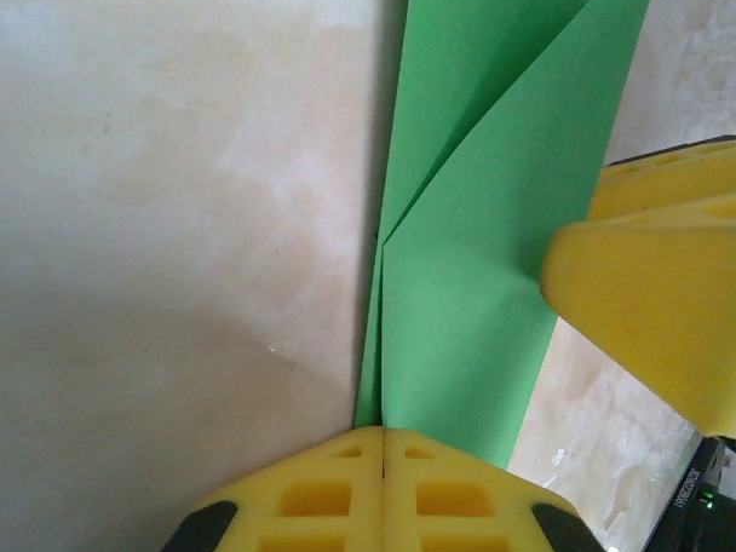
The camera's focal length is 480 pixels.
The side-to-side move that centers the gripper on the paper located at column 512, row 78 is 3 centimeters to the right.
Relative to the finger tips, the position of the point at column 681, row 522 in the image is lower.
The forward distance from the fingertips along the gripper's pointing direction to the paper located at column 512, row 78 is 4 centimeters.
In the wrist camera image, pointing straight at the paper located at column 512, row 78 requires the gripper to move up.
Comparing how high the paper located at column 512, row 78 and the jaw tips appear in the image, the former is higher.
